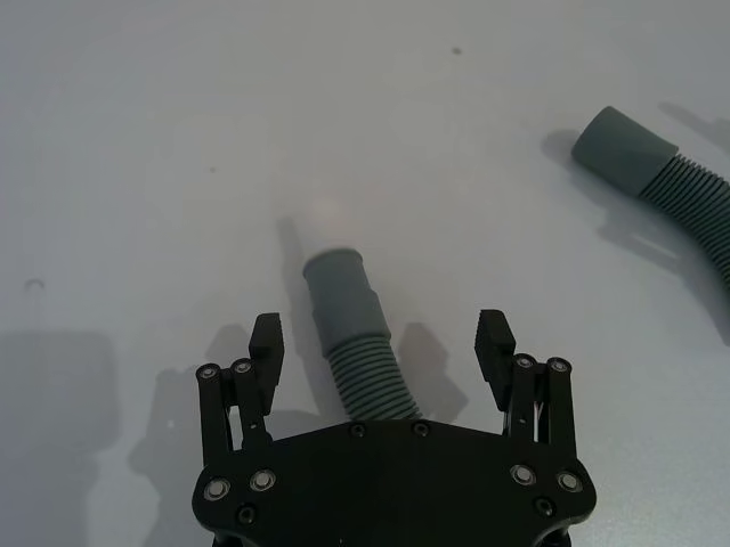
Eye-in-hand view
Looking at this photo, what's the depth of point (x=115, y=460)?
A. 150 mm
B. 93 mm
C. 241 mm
A
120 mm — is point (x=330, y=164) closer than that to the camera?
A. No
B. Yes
A
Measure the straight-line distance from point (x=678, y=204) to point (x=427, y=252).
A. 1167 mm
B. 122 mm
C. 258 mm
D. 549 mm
B
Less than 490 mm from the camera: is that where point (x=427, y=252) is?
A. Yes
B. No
A
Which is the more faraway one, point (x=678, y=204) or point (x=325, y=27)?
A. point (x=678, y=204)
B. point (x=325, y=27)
B
